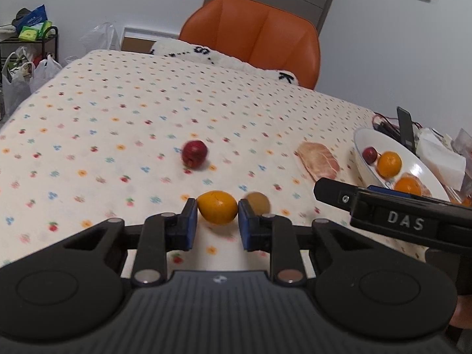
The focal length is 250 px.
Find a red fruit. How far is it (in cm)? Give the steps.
Location: (195, 151)
Endpoints: (188, 167), (199, 140)
Size in pixels = √((199 - 188)² + (167 - 140)²) = 29 px
Physical size ≈ 2.5 cm
Distance = focal length · physical size / size in pixels = 250 · 2.5 / 29 = 21.6 cm
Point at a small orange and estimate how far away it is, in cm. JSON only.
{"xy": [390, 162], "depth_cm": 27.8}
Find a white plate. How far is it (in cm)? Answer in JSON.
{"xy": [366, 138], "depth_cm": 32.3}
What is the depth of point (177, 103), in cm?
31.0
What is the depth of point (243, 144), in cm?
27.2
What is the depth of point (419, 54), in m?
0.792
